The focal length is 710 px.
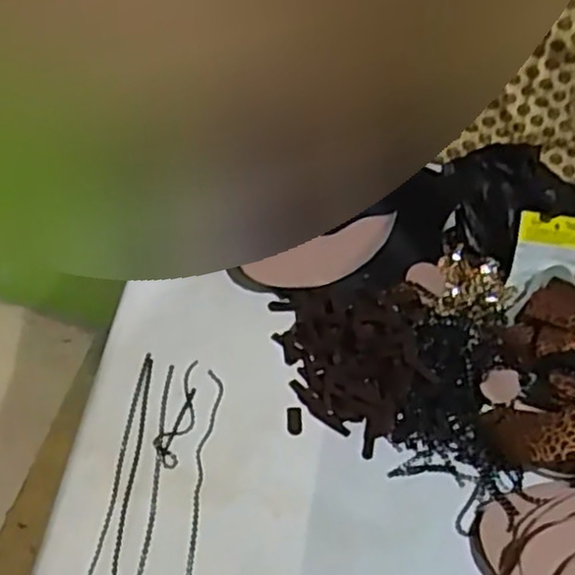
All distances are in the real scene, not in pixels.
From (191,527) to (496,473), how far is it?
0.928 feet

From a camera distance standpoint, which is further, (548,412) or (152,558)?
(548,412)

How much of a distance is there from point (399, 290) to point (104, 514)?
37.3 centimetres

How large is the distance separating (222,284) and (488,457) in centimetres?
30.6

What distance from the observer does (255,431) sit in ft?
2.179

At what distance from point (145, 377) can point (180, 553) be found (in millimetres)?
168

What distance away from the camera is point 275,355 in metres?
0.720

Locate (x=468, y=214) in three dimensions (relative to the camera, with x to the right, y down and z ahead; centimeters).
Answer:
(18.4, -7.4, 78.8)

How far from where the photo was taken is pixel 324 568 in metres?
0.603

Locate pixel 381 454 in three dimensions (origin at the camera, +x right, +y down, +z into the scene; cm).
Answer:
(8.5, 15.7, 67.5)

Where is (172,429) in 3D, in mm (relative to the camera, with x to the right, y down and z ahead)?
(-108, 133, 653)

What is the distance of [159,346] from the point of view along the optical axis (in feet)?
2.281

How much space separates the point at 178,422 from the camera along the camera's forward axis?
658mm

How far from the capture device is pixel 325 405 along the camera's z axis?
68.6cm

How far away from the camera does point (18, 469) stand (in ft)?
4.570

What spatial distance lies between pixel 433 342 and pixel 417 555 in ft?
0.675

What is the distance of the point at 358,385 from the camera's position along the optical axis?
2.273 ft

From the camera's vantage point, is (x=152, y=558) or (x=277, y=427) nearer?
(x=152, y=558)

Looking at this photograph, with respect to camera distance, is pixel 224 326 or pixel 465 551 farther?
pixel 224 326

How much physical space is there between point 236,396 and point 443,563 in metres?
0.233

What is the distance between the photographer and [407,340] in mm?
711
